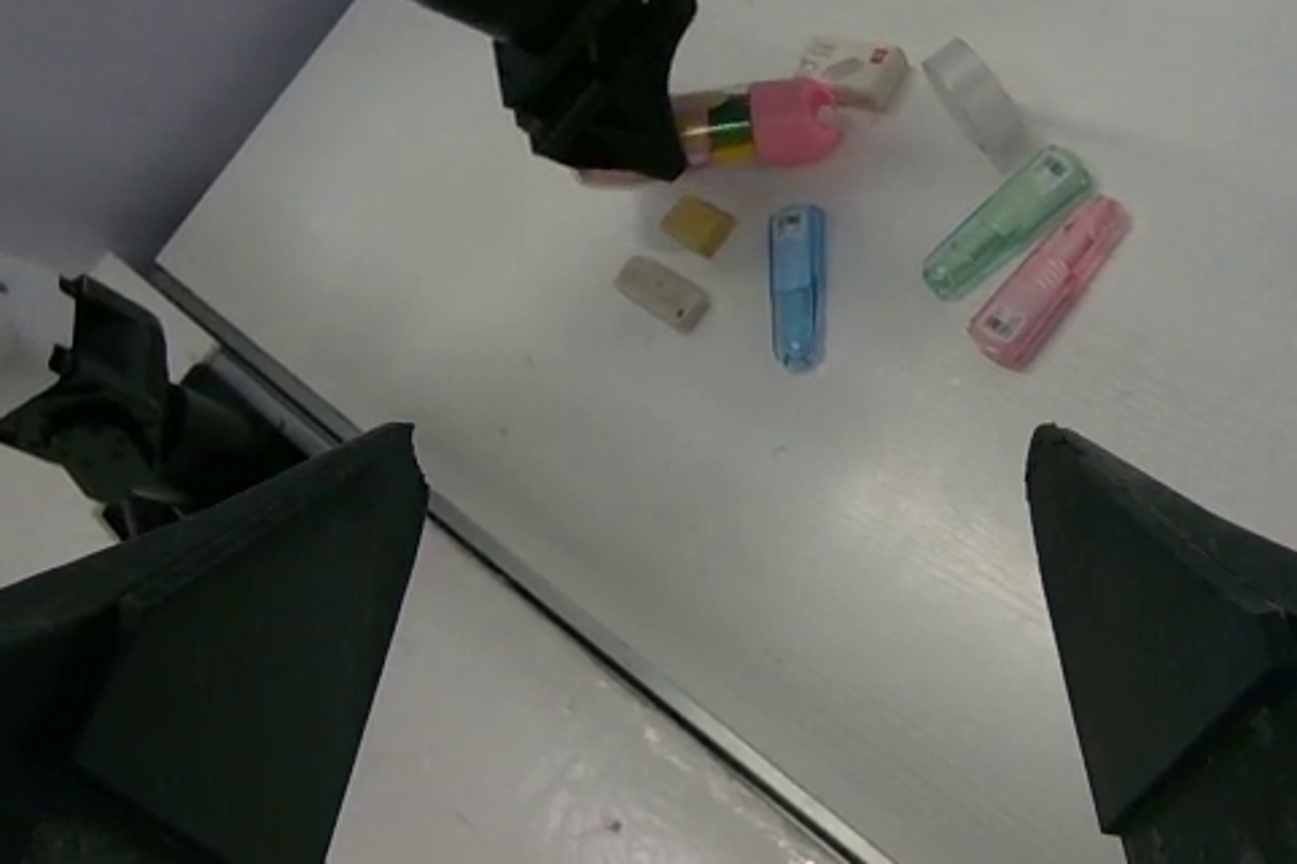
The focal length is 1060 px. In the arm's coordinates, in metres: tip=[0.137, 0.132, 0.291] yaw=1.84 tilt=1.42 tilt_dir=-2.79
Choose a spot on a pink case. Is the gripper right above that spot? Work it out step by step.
Pink case: at (1013, 327)
Spot straight below the gripper: (1105, 730)
Error right in the picture ≈ -0.011 m
Error up in the picture ≈ 0.156 m
Picture right, in the arm's axes = (cos(yaw), sin(yaw)) = (cos(1.84), sin(1.84)) = (-0.266, 0.964)
Picture up, in the arm's axes = (-sin(yaw), cos(yaw)) = (-0.964, -0.266)
Move = error right × picture right + error up × picture up = -0.011 × (-0.266, 0.964) + 0.156 × (-0.964, -0.266) = (-0.147, -0.052) m
Goal = tip + move = (0.137, 0.132) + (-0.147, -0.052) = (-0.010, 0.080) m
Distance to move = √((-0.147)² + (-0.052)²) = 0.156 m
Lined up (within 0.02 m)? 0.156 ≥ 0.02, so no
